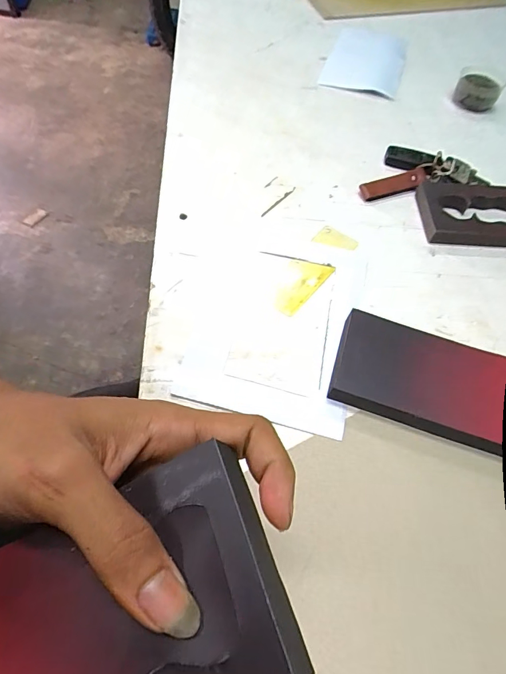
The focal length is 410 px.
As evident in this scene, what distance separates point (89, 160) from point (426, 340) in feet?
5.257

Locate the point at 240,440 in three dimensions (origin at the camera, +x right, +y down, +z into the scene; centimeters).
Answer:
(-0.5, 4.3, 16.9)

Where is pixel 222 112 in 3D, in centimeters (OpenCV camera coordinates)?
(-4.0, -29.6, 54.0)

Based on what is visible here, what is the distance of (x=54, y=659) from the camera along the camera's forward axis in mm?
140

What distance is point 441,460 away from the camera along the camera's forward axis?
12.06 inches

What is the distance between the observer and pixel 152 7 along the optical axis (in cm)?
180.3

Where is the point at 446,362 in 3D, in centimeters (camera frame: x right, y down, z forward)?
(15.4, 2.0, 32.5)

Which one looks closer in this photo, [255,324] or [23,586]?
[23,586]

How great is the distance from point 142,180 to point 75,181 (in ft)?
0.867

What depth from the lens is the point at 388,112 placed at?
54.1 cm

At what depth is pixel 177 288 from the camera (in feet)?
1.255

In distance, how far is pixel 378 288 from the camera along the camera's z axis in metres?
0.390

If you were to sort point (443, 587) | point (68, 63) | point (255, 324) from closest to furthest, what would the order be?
1. point (443, 587)
2. point (255, 324)
3. point (68, 63)

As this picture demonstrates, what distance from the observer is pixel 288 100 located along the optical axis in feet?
1.807

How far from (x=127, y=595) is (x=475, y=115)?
65.4cm

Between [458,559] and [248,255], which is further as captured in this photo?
[248,255]

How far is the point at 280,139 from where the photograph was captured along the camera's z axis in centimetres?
51.3

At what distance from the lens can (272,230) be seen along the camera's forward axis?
42.5 centimetres

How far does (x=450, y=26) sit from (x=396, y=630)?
806 mm

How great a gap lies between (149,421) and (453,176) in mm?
450

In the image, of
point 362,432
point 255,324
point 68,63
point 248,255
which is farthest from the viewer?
point 68,63

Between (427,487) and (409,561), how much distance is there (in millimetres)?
52

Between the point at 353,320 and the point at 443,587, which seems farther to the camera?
the point at 353,320
